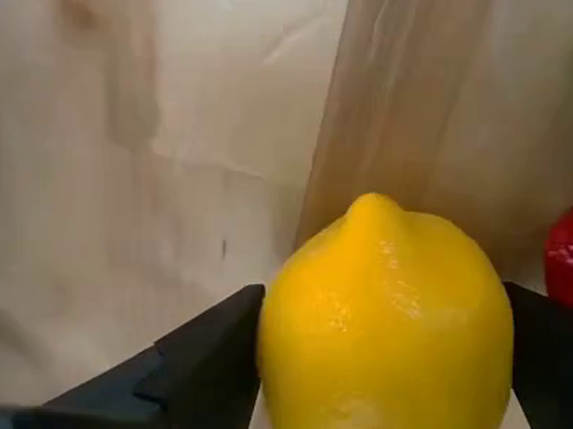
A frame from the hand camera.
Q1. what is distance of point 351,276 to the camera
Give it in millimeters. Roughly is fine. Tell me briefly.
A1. 76 millimeters.

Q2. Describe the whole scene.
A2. A bright yellow lemon sits between the dark fingers of a gripper at the bottom of the view. Behind it is a pale wooden surface with a browner strip running through it. Part of a shiny red object shows at the right edge.

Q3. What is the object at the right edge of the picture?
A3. A shiny red object, partly cut off

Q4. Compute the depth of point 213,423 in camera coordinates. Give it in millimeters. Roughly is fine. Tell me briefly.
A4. The depth is 78 millimeters.

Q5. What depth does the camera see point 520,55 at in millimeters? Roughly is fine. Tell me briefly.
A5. I'd say 87 millimeters.

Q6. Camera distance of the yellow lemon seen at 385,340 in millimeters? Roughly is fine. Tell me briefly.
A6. It's roughly 72 millimeters from the lens.

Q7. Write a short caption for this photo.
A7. Lemon between dark gripper fingers over wood

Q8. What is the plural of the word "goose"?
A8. Geese

